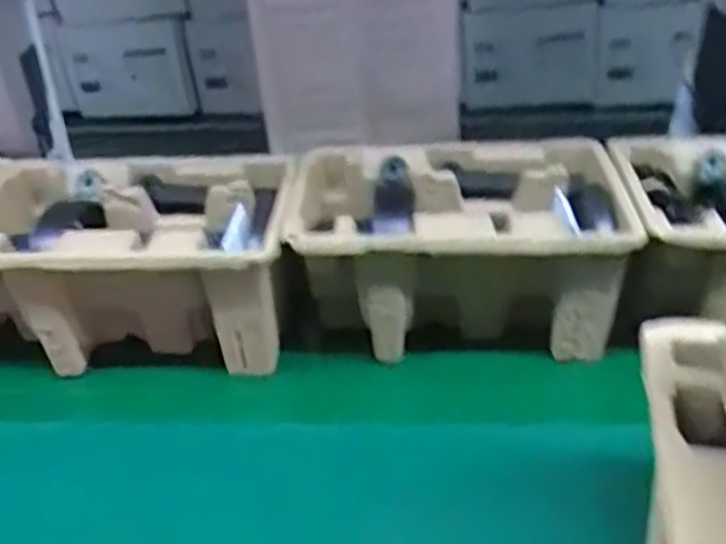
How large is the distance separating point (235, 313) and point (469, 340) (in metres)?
0.185

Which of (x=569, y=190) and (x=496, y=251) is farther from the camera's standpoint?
(x=569, y=190)

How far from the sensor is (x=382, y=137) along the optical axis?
0.598 meters

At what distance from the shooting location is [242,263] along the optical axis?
0.463 m

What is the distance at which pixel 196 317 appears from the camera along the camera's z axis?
53.2 centimetres

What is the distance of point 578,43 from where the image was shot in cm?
85.3

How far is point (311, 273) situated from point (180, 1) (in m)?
0.570

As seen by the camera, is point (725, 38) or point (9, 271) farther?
point (725, 38)

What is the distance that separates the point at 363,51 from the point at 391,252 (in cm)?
17.4

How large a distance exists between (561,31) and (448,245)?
0.486 metres

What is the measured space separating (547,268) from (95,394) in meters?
0.320

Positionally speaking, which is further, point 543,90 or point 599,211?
point 543,90

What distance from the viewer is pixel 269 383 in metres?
0.523

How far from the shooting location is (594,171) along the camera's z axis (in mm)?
552

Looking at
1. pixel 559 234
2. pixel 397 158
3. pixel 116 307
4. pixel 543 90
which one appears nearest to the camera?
pixel 559 234

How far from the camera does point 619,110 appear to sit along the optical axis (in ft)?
2.787

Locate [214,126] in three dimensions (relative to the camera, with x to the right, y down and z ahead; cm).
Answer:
(-18.5, -18.0, 93.9)

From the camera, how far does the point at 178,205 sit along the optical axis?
1.850 feet

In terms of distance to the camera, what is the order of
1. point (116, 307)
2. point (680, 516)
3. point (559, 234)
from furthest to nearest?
point (116, 307) > point (559, 234) > point (680, 516)

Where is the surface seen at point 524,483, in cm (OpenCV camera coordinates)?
(9.7, 12.7, 45.4)

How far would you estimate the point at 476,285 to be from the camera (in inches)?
20.08

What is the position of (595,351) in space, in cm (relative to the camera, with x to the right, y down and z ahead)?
(16.3, 5.6, 53.0)

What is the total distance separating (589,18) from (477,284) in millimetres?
471
